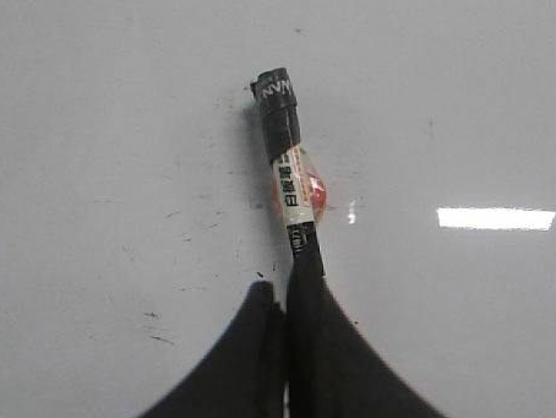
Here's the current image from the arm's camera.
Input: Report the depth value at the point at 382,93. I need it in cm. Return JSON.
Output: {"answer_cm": 33.1}
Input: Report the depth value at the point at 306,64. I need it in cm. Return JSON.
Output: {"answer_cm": 33.4}
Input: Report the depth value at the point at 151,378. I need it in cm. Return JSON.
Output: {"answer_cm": 32.6}
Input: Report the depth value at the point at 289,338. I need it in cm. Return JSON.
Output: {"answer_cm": 11.4}
